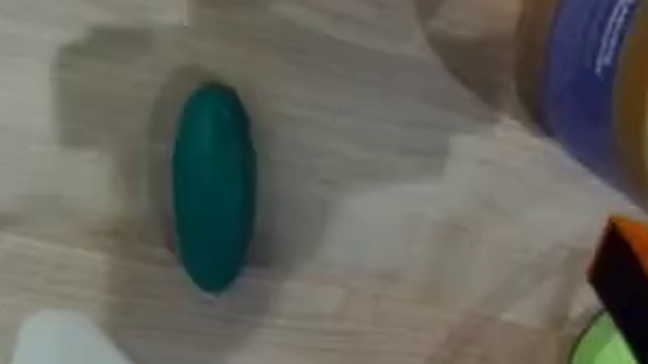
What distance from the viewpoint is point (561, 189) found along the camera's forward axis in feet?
1.243

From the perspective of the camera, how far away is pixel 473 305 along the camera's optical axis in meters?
0.383

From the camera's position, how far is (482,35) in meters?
0.349

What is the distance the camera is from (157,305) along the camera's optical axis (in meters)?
0.338

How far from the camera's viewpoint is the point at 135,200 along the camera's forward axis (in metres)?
0.324

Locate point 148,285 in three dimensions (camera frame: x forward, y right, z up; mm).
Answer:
(335, -77, -46)

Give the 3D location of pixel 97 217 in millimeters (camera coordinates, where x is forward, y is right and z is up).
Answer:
(321, -96, -15)

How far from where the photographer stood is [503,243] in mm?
378

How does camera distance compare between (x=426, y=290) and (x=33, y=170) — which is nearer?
(x=33, y=170)

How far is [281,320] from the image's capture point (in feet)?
1.170

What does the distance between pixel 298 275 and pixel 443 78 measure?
10.6 centimetres

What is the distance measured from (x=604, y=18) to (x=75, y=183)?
0.686 feet

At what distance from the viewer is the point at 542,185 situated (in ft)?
1.233

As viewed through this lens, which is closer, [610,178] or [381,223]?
[610,178]

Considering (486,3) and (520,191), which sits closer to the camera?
(486,3)

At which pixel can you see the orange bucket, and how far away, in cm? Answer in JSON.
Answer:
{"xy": [623, 22], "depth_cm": 28.4}

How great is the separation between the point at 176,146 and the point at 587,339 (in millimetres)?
232

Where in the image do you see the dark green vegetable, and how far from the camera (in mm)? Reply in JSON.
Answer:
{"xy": [212, 185], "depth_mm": 303}

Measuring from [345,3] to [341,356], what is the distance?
0.528 feet
